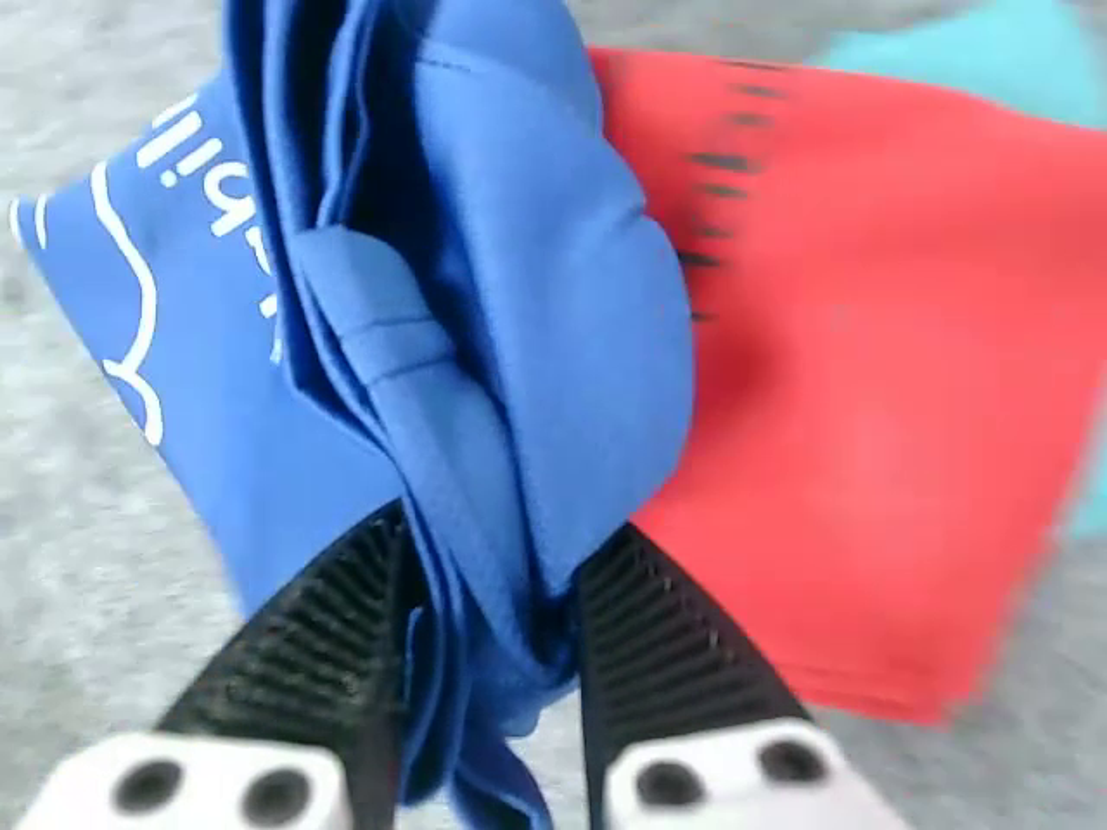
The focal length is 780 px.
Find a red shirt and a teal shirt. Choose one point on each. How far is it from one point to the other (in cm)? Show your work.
Red shirt: at (831, 383), depth ≈ 17.9 cm
Teal shirt: at (969, 42), depth ≈ 19.3 cm
Difference in the image plane ≈ 9.3 cm
Depth difference = 19.3 - 17.9 = 1.4 cm
Straight-line distance = √(difference in the image plane² + depth difference²) = √(9.3² + 1.4²) = 9.4 cm
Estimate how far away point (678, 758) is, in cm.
7.8
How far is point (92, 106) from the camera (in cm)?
20.9
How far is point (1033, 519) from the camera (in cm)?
18.1
